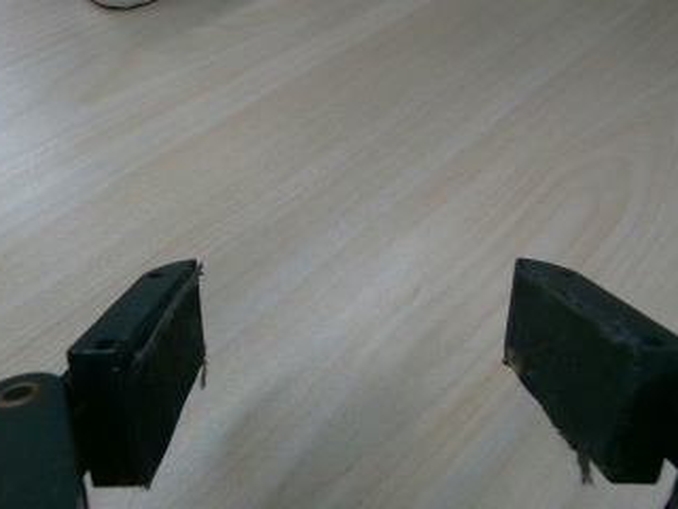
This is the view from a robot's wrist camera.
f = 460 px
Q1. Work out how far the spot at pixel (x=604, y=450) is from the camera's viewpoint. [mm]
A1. 72 mm.

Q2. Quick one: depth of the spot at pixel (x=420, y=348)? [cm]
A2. 13.9 cm.

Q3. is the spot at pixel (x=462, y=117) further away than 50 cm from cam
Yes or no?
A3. No.

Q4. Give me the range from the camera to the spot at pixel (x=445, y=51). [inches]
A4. 8.8 in.

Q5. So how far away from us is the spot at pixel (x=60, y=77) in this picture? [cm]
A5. 20.4 cm.

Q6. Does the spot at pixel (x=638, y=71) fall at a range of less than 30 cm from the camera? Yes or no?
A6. Yes.

